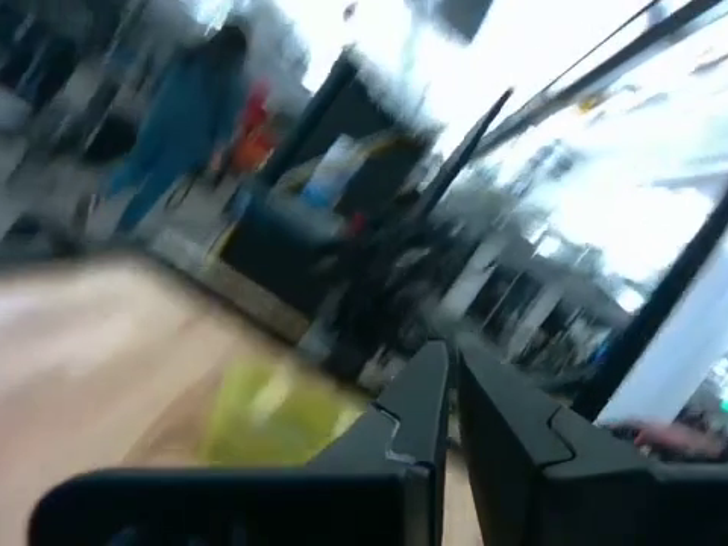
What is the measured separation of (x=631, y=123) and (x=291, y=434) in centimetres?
305.6

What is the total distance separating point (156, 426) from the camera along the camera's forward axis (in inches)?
13.74

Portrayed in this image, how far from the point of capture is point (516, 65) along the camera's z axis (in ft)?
9.731

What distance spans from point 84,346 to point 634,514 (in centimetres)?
40.7

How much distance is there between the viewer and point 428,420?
68 millimetres

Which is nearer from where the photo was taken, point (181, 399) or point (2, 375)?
point (2, 375)

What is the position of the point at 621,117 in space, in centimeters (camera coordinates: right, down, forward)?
(153.1, -92.7, 279.2)

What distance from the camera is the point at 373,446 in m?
0.062

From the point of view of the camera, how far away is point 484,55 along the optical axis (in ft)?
9.864

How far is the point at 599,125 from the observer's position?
9.326 feet

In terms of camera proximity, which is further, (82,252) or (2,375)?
(82,252)

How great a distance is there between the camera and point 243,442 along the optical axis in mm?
386

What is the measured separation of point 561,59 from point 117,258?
305.2 cm

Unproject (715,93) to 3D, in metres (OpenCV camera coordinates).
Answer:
(1.982, -1.017, 2.591)

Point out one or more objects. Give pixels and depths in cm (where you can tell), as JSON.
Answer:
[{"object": "person", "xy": [178, 123]}, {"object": "box", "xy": [260, 417], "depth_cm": 42.5}]

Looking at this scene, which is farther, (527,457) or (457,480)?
(457,480)

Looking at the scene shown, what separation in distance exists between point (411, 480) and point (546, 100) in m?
3.283

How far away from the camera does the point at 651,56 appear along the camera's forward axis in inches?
105.00
